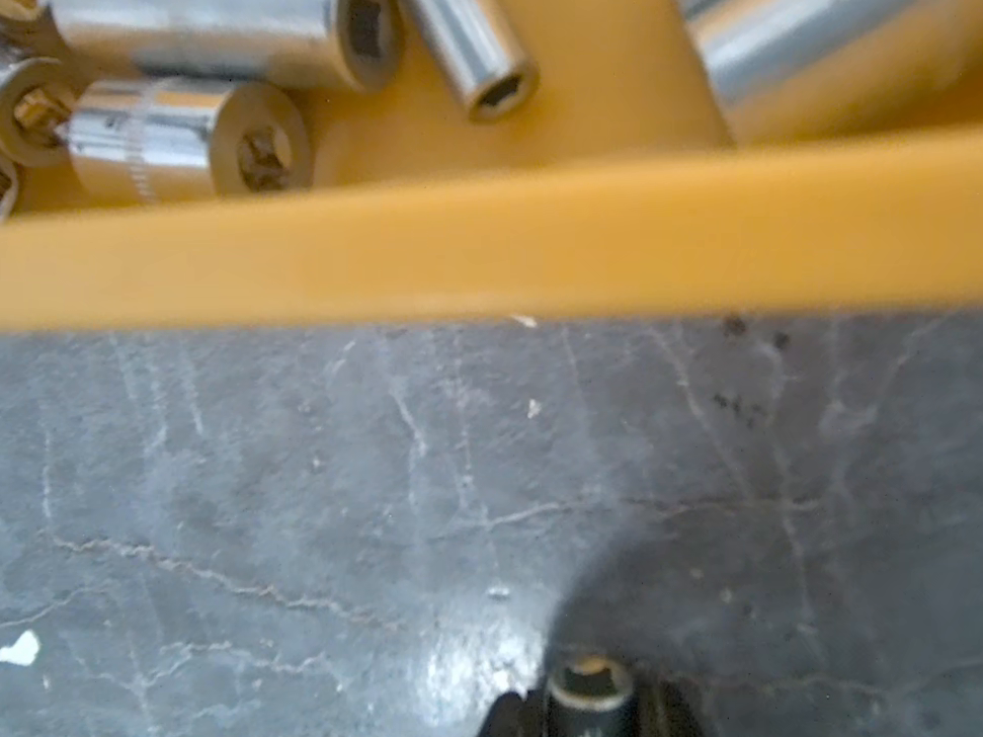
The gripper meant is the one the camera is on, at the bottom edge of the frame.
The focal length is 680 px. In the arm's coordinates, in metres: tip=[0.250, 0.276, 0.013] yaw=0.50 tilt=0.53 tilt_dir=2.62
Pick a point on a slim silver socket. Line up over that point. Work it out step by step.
Slim silver socket: at (586, 720)
Going straight down, the gripper lands at: (591, 724)
Gap right in the image ≈ 0.002 m
Gap up in the image ≈ 0.006 m
Image right, in the arm's axes = (cos(yaw), sin(yaw)) = (cos(0.50), sin(0.50)) = (0.878, 0.479)
Image up, in the arm's axes = (-sin(yaw), cos(yaw)) = (-0.479, 0.878)
Move = gap right × image right + gap up × image up = 0.002 × (0.878, 0.479) + 0.006 × (-0.479, 0.878) = (-0.001, 0.006) m
Target = tip + move = (0.250, 0.276) + (-0.001, 0.006) = (0.249, 0.282) m
Distance to move = √((-0.001)² + 0.006²) = 0.006 m
Lined up before the move (within 0.02 m)? 0.006 < 0.02, so yes
